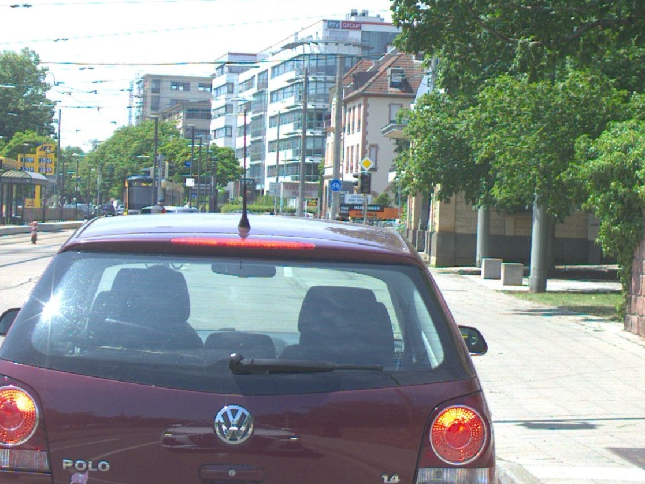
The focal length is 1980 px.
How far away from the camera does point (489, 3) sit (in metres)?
30.0

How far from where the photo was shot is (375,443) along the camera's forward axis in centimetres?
542

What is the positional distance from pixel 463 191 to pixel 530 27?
2367cm

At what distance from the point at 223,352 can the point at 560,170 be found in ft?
113

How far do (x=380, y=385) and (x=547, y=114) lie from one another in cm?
3496

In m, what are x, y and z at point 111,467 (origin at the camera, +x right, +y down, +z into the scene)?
(-0.57, 0.61, 5.37)

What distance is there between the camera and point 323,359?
584 cm

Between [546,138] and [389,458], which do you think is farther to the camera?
[546,138]

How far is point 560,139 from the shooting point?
3954 centimetres

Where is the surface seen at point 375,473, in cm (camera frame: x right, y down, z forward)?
(15, 63, 544)

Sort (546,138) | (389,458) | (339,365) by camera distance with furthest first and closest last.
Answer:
(546,138) → (339,365) → (389,458)

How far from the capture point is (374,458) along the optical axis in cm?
541

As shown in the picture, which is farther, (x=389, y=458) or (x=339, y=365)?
(x=339, y=365)

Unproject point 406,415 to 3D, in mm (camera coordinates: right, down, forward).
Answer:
(231, 475, 5464)

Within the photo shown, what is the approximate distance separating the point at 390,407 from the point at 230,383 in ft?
1.47

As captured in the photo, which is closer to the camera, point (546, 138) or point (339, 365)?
point (339, 365)

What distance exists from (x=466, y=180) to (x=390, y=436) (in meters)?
48.2

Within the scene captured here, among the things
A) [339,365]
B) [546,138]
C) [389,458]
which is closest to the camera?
[389,458]

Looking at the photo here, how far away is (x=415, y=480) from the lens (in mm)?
5386

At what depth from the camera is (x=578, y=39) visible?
96.1 ft

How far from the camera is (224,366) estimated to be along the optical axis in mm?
5782

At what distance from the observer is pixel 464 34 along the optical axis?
31.5 meters

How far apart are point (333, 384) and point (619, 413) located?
1032 cm
